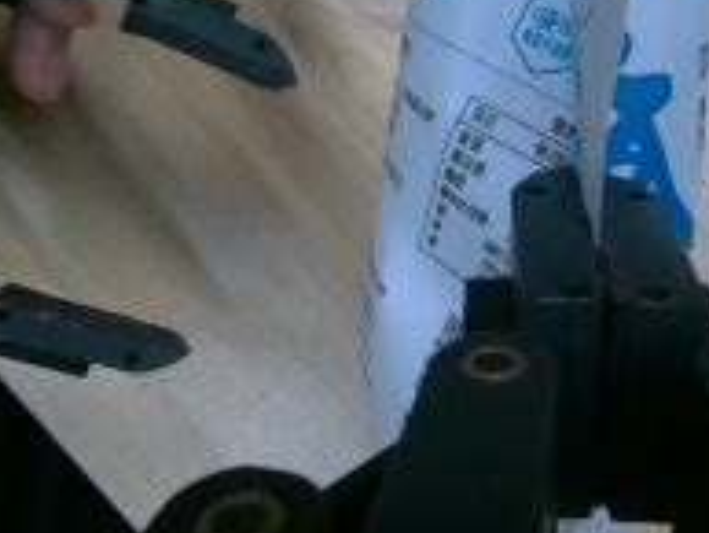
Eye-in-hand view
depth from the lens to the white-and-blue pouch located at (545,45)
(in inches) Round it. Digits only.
5
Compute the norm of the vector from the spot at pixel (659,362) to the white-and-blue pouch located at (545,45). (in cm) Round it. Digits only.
7
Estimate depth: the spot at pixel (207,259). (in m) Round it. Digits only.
0.25
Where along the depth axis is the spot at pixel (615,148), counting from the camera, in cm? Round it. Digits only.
12
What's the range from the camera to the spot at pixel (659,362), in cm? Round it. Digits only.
8
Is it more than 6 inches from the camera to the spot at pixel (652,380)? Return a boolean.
false
